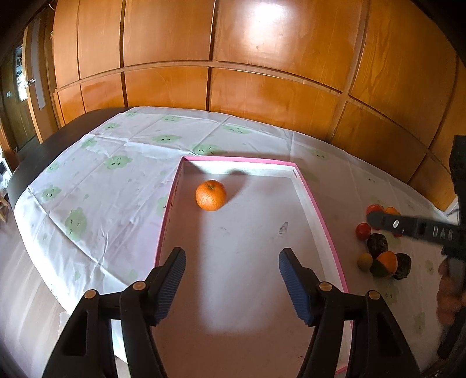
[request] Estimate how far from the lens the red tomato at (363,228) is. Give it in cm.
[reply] From the viewpoint of this photo, the red tomato at (363,228) is 22.0 centimeters away.
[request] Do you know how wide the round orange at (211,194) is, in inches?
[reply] Edge to edge, the round orange at (211,194) spans 1.5 inches.
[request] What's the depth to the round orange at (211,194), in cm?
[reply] The distance between the lens and the round orange at (211,194) is 20.7 centimeters.
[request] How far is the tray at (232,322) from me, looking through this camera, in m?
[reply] The tray at (232,322) has a depth from the camera of 0.141 meters.
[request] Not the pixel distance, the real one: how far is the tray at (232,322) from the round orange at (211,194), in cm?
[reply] From the tray at (232,322) to the round orange at (211,194) it is 14.0 centimeters.
